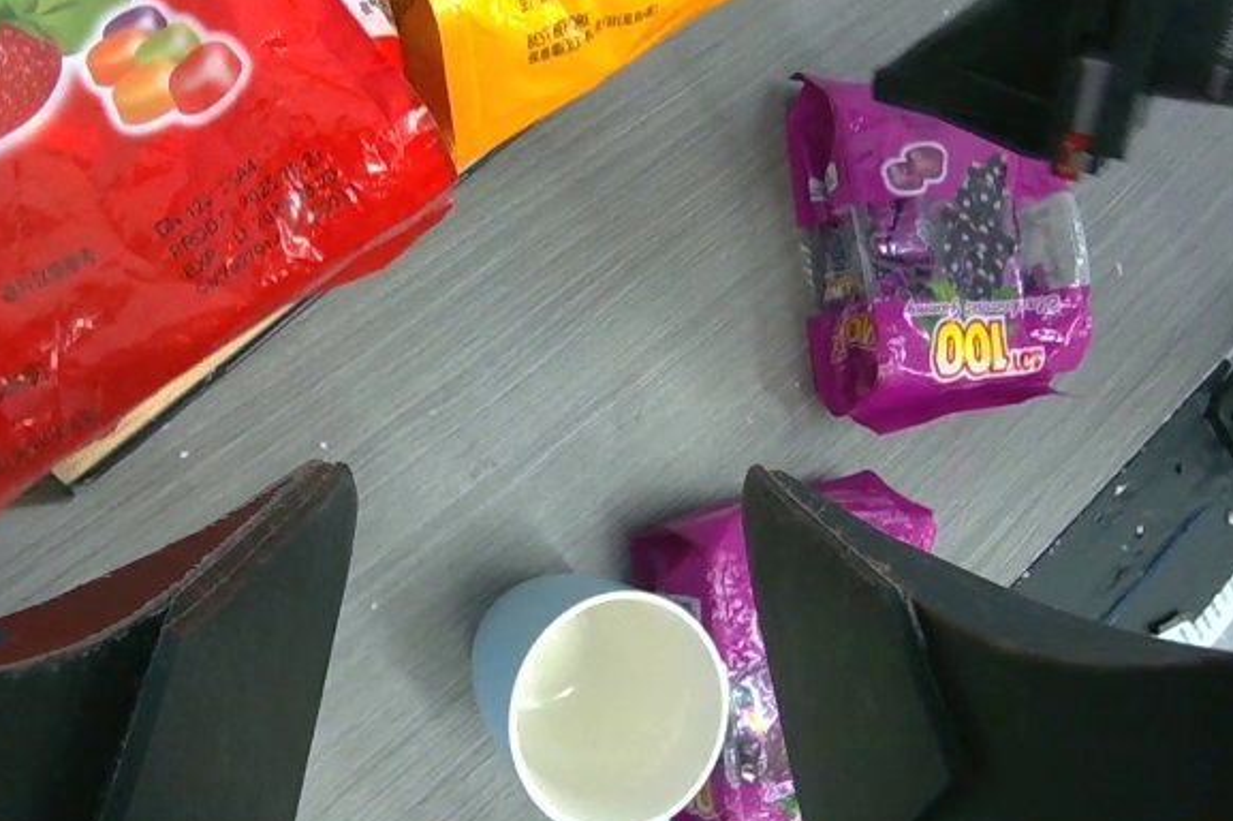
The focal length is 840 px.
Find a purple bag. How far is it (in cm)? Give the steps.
Location: (949, 249)
Endpoints: (813, 258), (1083, 228)
Size in pixels = √((1083 − 813)² + (258 − 228)²) = 272 px
True size ≈ 13.3 cm
Distance from the camera = focal length × true size / size in pixels = 840 × 13.3 / 272 = 41.1 cm
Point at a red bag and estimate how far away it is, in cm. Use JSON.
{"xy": [71, 264], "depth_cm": 14.1}
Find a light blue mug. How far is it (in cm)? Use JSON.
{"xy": [597, 676], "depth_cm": 37.4}
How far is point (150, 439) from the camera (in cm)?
34.2
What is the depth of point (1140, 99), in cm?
27.2
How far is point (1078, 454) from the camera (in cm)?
50.0
